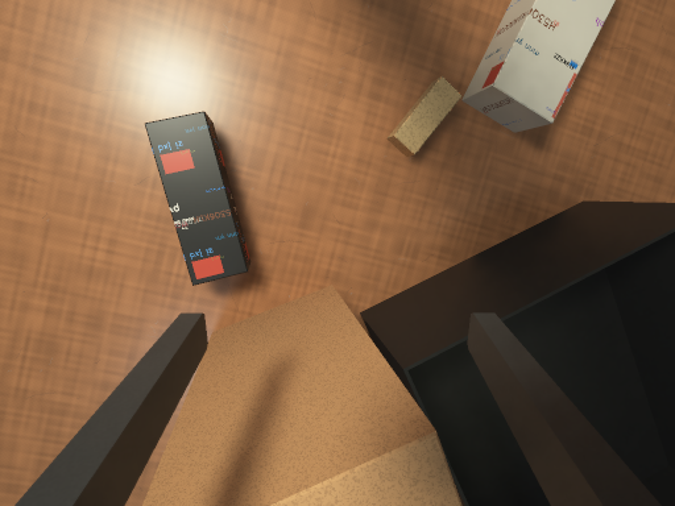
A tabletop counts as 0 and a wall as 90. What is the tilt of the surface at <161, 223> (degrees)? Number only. 0
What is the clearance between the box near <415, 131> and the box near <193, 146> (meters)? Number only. 0.13
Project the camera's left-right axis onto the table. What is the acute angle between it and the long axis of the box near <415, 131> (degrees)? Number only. 51
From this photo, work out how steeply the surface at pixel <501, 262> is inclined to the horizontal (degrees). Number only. 90
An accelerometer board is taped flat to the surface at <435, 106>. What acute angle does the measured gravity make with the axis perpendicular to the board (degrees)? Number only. 0
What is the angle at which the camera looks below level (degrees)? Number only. 78
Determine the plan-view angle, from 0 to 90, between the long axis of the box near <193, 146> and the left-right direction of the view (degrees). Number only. 77
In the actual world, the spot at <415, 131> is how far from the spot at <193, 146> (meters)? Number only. 0.17
